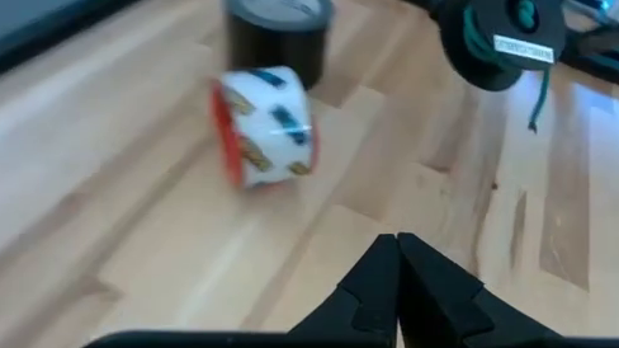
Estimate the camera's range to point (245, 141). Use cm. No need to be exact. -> 28
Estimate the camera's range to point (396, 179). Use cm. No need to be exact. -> 37
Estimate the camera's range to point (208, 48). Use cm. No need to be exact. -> 47
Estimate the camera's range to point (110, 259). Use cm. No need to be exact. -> 29
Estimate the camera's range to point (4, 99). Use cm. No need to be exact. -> 38
